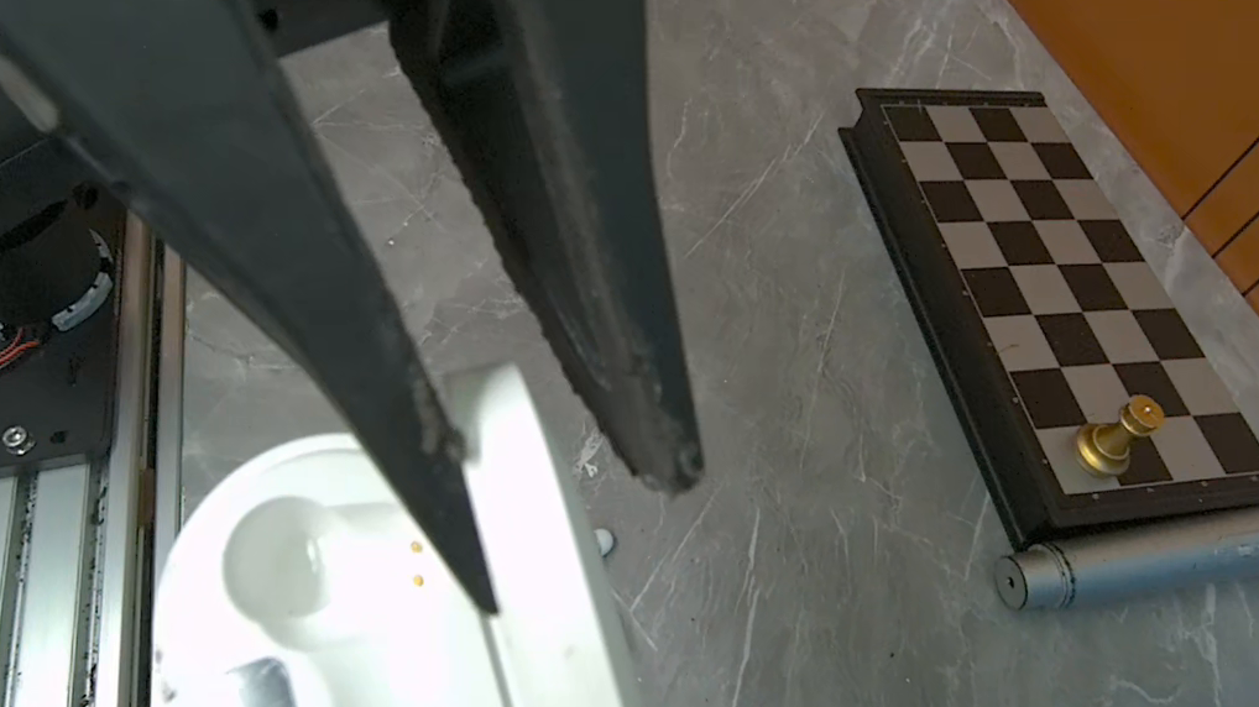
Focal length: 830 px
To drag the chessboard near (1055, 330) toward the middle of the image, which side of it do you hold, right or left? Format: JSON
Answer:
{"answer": "left"}
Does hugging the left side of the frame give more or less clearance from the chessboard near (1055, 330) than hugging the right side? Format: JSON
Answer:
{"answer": "more"}
